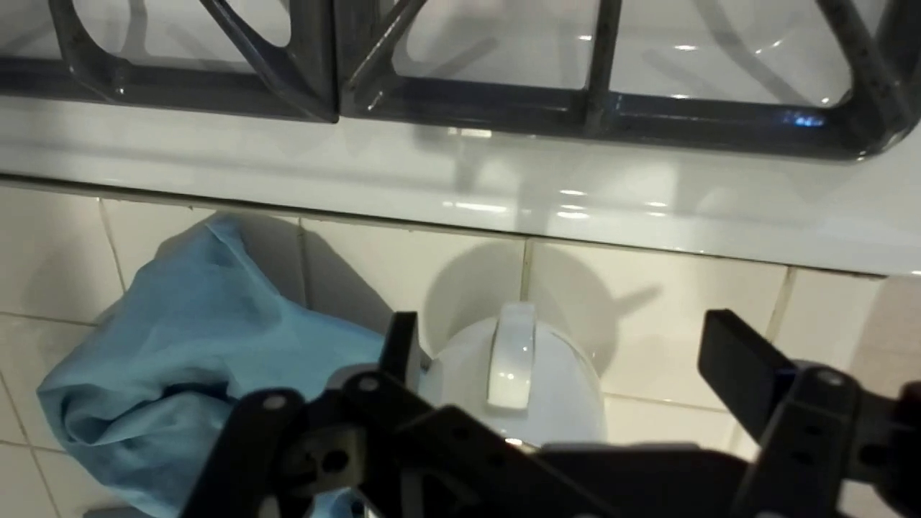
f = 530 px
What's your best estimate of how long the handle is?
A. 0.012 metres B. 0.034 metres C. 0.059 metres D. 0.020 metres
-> B.
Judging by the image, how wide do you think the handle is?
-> 0.013 metres
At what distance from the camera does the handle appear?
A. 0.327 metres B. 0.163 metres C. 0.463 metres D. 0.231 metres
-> B.
